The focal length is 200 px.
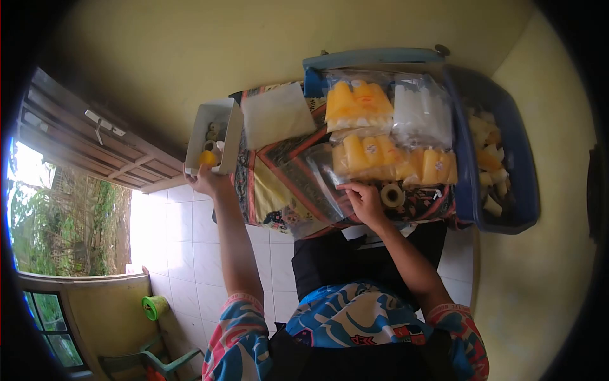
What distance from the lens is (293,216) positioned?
0.484 metres

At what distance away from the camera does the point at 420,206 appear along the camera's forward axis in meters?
0.451

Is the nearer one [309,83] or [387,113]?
[387,113]

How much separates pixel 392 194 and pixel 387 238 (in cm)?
10.6

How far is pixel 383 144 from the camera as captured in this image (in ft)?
1.443

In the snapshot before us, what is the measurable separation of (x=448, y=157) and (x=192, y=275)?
1.578 metres

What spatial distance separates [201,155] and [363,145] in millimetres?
398

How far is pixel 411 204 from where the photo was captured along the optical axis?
0.452m

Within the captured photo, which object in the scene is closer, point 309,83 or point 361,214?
point 361,214

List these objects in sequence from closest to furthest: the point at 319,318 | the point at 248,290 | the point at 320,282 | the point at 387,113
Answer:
1. the point at 319,318
2. the point at 248,290
3. the point at 387,113
4. the point at 320,282

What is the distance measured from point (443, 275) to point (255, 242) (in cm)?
124.1

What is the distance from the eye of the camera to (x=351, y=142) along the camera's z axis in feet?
1.504

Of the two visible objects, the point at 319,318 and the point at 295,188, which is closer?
the point at 319,318

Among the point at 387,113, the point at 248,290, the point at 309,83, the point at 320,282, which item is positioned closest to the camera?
the point at 248,290

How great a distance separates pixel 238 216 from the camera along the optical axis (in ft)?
1.365

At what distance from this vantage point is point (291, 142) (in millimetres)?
528

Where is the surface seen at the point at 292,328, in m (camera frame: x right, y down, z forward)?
(-0.020, 0.210, 0.248)

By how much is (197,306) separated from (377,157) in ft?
4.947

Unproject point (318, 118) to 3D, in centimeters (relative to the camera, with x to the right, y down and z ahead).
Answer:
(3.8, -21.3, 53.1)

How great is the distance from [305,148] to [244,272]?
34.9 centimetres

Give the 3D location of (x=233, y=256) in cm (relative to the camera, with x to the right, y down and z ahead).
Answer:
(-15.8, 14.0, 39.2)

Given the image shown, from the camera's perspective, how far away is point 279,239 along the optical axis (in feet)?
3.813

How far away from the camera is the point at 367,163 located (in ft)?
1.469
